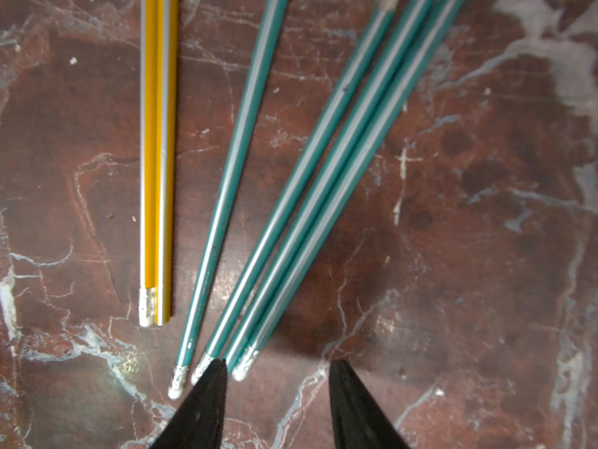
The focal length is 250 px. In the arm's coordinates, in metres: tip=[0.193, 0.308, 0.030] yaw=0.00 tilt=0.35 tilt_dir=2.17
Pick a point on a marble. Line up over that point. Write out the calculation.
Marble: pixel (473, 286)
Where the gripper would land: (288, 333)
Gap right in the image ≈ 0.074 m
Gap up in the image ≈ 0.027 m
Image right, in the arm's axes = (cos(yaw), sin(yaw)) = (cos(0.00), sin(0.00)) = (1.000, 0.000)
Image up, in the arm's axes = (-sin(yaw), cos(yaw)) = (0.000, 1.000)
Move = gap right × image right + gap up × image up = 0.074 × (1.000, 0.000) + 0.027 × (0.000, 1.000) = (0.074, 0.027) m
Goal = tip + move = (0.193, 0.308) + (0.074, 0.027) = (0.267, 0.335) m
Length of the move = √(0.074² + 0.027²) = 0.079 m
Lined up before the move (within 0.02 m)? 0.079 ≥ 0.02, so no
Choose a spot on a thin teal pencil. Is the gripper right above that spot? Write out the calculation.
Thin teal pencil: pixel (321, 229)
Where the gripper would land: (288, 333)
Gap right in the image ≈ 0.013 m
Gap up in the image ≈ 0.047 m
Image right, in the arm's axes = (cos(yaw), sin(yaw)) = (cos(0.00), sin(0.00)) = (1.000, 0.000)
Image up, in the arm's axes = (-sin(yaw), cos(yaw)) = (0.000, 1.000)
Move = gap right × image right + gap up × image up = 0.013 × (1.000, 0.000) + 0.047 × (0.000, 1.000) = (0.013, 0.047) m
Goal = tip + move = (0.193, 0.308) + (0.013, 0.047) = (0.206, 0.355) m
Length of the move = √(0.013² + 0.047²) = 0.049 m
Lined up (within 0.02 m)? 0.049 ≥ 0.02, so no
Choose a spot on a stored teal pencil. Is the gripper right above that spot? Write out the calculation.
Stored teal pencil: pixel (344, 91)
Where the gripper would land: (288, 333)
Gap right in the image ≈ 0.020 m
Gap up in the image ≈ 0.096 m
Image right, in the arm's axes = (cos(yaw), sin(yaw)) = (cos(0.00), sin(0.00)) = (1.000, 0.000)
Image up, in the arm's axes = (-sin(yaw), cos(yaw)) = (0.000, 1.000)
Move = gap right × image right + gap up × image up = 0.020 × (1.000, 0.000) + 0.096 × (0.000, 1.000) = (0.020, 0.096) m
Goal = tip + move = (0.193, 0.308) + (0.020, 0.096) = (0.213, 0.404) m
Length of the move = √(0.020² + 0.096²) = 0.098 m
Lined up (within 0.02 m)? 0.098 ≥ 0.02, so no
